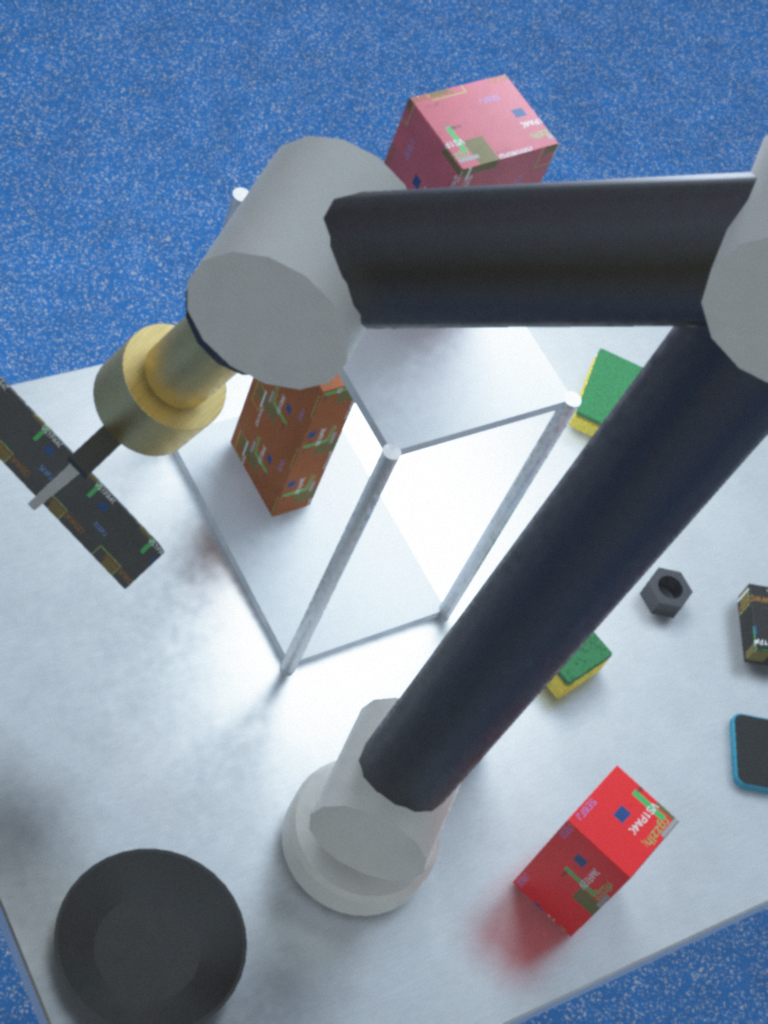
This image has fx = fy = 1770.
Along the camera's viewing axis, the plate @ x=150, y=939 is four feet out.
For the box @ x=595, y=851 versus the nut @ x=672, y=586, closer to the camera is the box.
